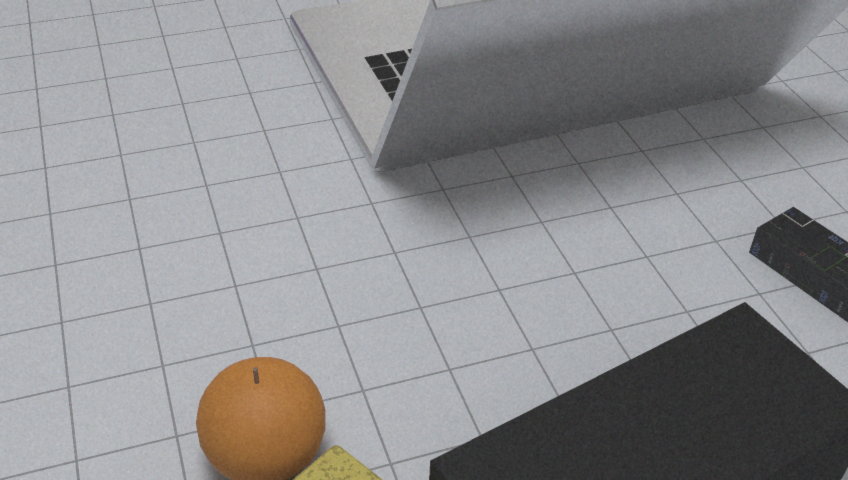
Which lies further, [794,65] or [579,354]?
[794,65]

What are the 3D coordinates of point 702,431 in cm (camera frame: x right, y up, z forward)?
(13.9, -9.5, 50.3)

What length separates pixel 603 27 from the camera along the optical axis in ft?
2.075

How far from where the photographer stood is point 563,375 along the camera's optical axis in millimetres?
605

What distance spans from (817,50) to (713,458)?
1.736 feet

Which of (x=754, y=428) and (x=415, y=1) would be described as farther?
(x=415, y=1)

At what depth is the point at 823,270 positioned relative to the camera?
2.117 ft

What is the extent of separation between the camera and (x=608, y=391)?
52.1 cm

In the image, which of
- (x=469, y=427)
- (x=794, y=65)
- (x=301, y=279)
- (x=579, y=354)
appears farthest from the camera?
(x=794, y=65)

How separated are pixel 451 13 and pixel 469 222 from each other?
19.0cm

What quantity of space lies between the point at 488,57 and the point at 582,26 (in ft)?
0.200

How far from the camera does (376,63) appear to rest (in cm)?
83.3

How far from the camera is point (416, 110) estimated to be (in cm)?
66.3

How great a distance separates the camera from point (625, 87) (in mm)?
742

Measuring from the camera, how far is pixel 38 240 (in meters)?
0.680

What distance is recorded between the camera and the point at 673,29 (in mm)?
670

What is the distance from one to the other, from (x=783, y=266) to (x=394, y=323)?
10.31 inches

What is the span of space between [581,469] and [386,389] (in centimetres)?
14.8

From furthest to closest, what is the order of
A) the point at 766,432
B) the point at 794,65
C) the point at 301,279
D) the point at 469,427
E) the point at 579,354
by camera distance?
the point at 794,65 → the point at 301,279 → the point at 579,354 → the point at 469,427 → the point at 766,432

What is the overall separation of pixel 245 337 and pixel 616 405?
0.234 m

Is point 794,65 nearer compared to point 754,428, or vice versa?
point 754,428

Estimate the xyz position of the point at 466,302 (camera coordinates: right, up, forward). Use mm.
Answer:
(27, -40, 649)

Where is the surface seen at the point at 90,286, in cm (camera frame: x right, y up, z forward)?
(-21.4, -3.0, 64.9)
